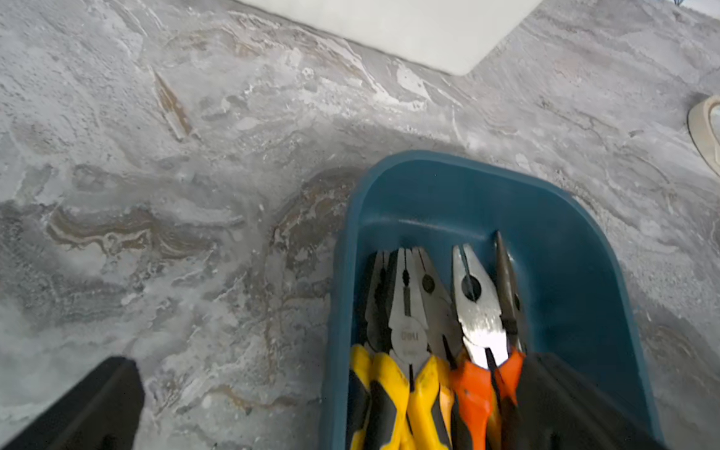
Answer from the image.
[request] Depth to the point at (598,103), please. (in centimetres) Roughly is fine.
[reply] approximately 40 centimeters
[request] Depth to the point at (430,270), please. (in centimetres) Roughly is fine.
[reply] approximately 27 centimeters
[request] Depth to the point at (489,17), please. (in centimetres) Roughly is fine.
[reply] approximately 28 centimeters
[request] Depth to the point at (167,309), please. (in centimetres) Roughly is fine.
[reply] approximately 22 centimeters
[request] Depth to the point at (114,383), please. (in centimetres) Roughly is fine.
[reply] approximately 9 centimeters
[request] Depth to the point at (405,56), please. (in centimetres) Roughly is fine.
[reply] approximately 32 centimeters
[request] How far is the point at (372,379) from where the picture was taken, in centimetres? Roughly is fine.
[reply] approximately 22 centimeters
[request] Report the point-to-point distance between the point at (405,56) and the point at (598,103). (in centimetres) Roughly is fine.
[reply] approximately 21 centimeters
